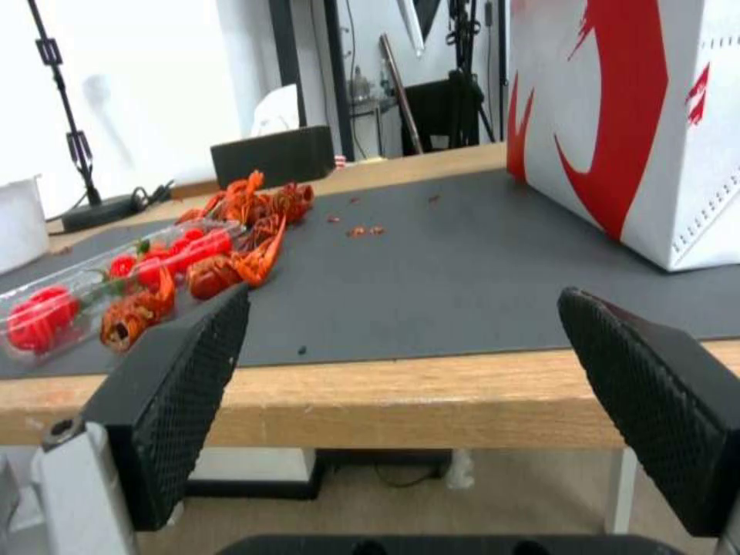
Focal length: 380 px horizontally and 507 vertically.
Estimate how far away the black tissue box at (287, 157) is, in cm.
77.9
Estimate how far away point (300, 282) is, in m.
0.332
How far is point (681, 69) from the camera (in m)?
0.207
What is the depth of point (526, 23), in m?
0.367
